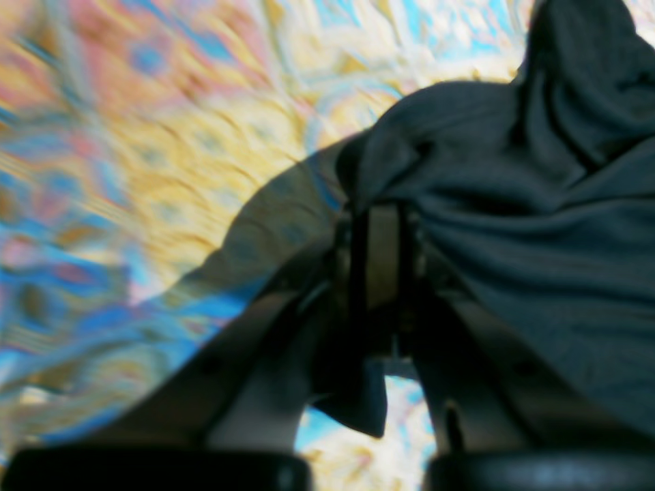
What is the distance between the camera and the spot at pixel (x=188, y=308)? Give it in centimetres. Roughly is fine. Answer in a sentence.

The camera is 19 centimeters from the spot at pixel (x=188, y=308).

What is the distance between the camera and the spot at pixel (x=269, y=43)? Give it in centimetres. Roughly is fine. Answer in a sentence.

The camera is 21 centimeters from the spot at pixel (x=269, y=43).

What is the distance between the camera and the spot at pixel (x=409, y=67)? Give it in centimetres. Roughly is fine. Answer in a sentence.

The camera is 23 centimeters from the spot at pixel (x=409, y=67).

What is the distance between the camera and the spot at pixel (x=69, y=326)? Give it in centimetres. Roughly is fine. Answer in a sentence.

The camera is 18 centimeters from the spot at pixel (x=69, y=326).

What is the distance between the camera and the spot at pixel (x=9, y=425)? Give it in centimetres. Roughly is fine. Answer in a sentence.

The camera is 17 centimeters from the spot at pixel (x=9, y=425).

